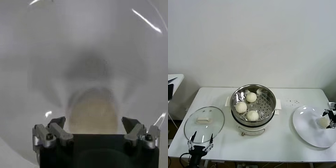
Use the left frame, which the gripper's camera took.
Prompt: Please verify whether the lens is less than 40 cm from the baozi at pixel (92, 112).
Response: yes

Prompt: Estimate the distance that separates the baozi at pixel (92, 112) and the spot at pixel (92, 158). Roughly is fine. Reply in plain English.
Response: Somewhere around 13 cm.

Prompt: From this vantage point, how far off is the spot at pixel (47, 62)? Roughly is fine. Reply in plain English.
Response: I'd estimate 25 cm.

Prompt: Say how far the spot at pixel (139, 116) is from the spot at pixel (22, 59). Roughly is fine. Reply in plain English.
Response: Estimated: 22 cm.

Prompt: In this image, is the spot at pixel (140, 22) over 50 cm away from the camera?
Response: no

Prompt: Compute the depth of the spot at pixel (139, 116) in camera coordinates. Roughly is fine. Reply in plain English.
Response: Roughly 27 cm from the viewpoint.

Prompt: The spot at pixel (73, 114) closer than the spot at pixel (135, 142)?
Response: no

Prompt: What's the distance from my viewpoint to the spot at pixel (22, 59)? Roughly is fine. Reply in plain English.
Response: It's about 25 cm away.

